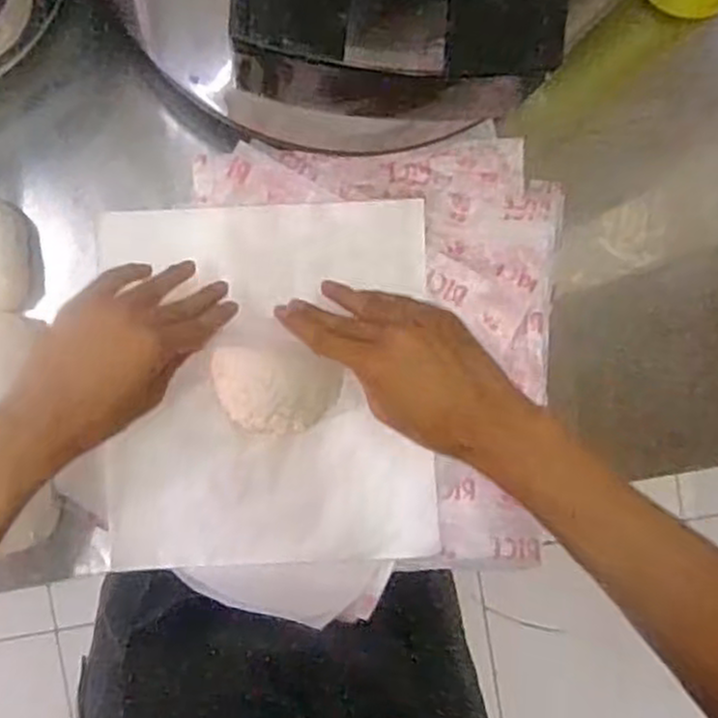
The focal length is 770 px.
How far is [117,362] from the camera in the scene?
1.413 ft

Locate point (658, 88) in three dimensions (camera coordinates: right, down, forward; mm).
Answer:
(225, -205, 626)

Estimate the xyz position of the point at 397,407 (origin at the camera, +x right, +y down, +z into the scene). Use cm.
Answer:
(2.2, 3.0, 47.5)

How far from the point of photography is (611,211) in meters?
0.62

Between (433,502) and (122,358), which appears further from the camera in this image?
(433,502)

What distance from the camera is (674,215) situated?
0.62 meters

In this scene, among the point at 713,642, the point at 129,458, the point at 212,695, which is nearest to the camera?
the point at 713,642

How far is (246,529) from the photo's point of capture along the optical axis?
57.9 centimetres

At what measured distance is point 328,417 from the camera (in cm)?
58.6

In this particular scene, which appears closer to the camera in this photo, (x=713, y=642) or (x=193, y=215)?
(x=713, y=642)

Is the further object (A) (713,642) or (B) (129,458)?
(B) (129,458)

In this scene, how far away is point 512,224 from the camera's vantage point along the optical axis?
600 millimetres

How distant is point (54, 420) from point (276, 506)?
216 millimetres

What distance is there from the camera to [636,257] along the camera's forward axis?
0.62 m

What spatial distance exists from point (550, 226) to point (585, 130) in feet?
0.27

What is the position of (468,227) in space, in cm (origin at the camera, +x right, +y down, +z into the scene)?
(8.0, -9.8, 59.8)

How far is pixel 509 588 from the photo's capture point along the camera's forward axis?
1.44m

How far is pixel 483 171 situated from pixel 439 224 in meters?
0.05

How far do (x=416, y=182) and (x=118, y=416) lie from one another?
292mm

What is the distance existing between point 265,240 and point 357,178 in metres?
0.08

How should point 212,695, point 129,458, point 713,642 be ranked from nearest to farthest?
point 713,642
point 212,695
point 129,458

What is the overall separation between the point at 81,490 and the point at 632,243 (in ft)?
1.50

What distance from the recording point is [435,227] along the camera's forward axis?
0.60 metres
